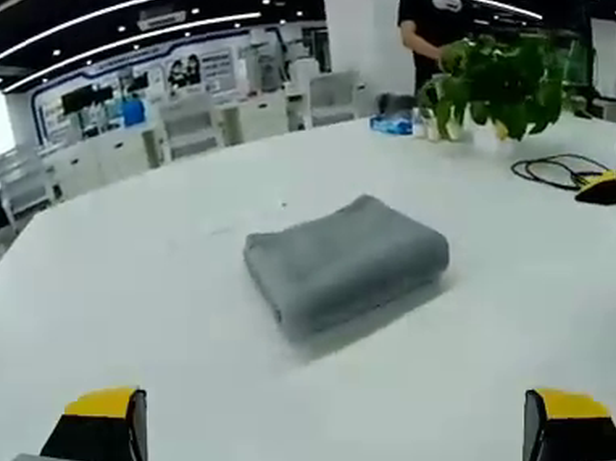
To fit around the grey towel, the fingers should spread 192mm.
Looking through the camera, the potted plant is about 636mm away.
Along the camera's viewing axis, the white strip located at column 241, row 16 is 5189mm out.
